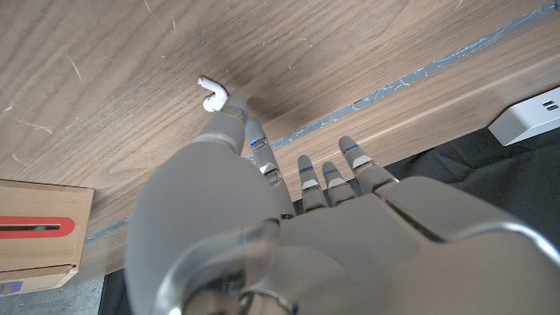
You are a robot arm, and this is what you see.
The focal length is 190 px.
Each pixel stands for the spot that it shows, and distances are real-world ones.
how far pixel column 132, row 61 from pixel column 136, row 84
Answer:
1.8 centimeters
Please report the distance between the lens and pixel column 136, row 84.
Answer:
14.6 centimeters
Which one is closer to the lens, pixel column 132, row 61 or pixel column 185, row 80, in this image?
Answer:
Pixel column 132, row 61
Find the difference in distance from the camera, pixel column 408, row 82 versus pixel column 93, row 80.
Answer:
8.2 centimeters
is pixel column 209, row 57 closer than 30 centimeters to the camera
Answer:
Yes
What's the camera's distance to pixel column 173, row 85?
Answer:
15.4 centimeters
